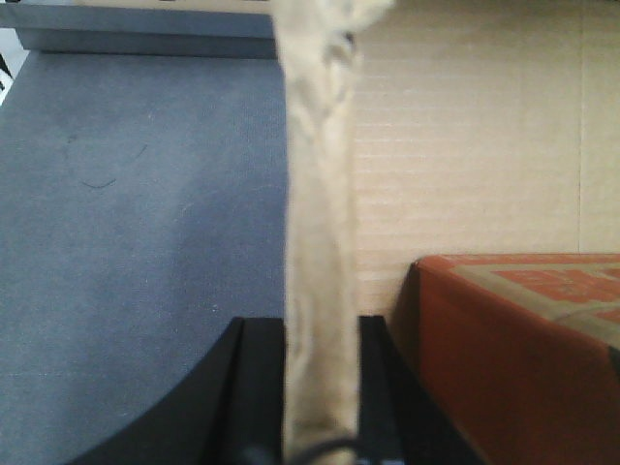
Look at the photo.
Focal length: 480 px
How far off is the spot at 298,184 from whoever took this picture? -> 0.067 metres
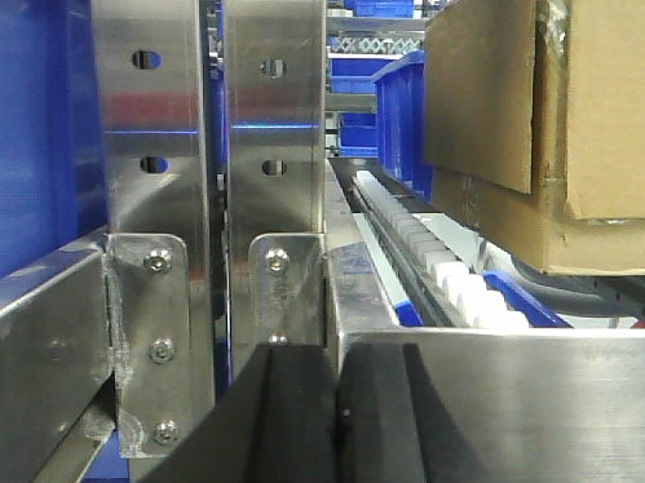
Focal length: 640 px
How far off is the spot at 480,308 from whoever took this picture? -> 0.380 metres
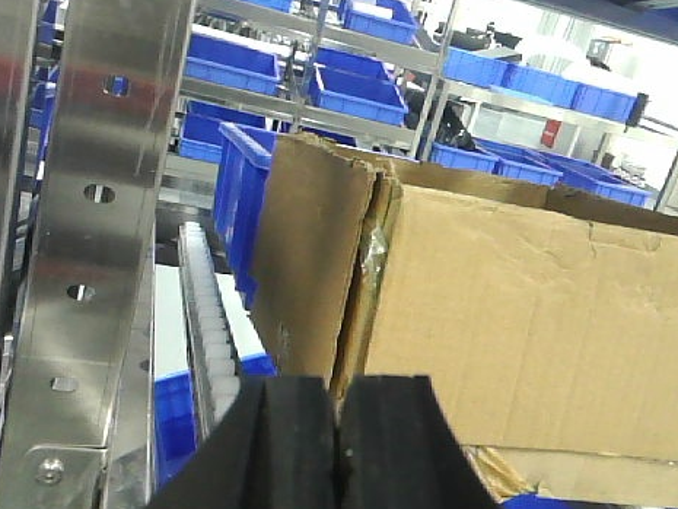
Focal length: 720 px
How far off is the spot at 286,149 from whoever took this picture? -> 0.623 metres
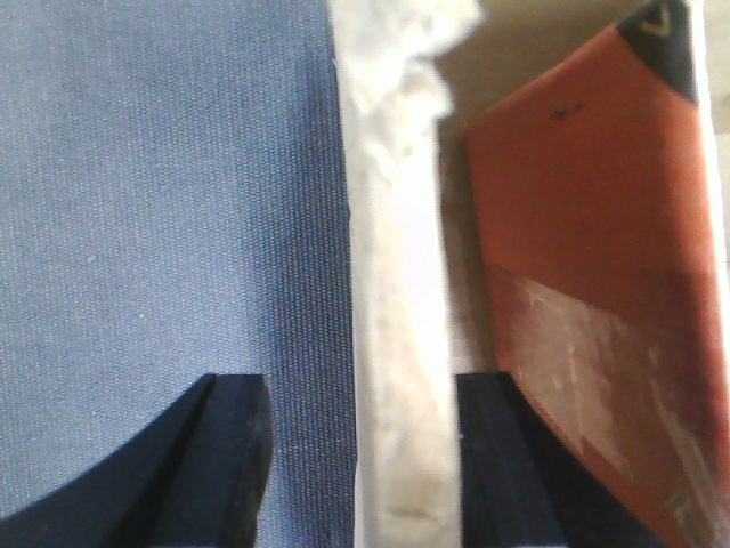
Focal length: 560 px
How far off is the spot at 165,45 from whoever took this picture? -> 0.237 metres
